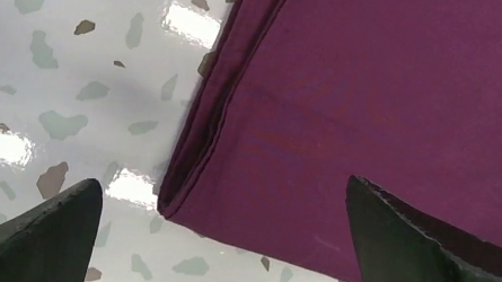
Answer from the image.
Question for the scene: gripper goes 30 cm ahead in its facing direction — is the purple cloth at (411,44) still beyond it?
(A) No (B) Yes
A
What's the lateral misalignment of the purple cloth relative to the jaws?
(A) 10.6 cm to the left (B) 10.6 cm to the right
B
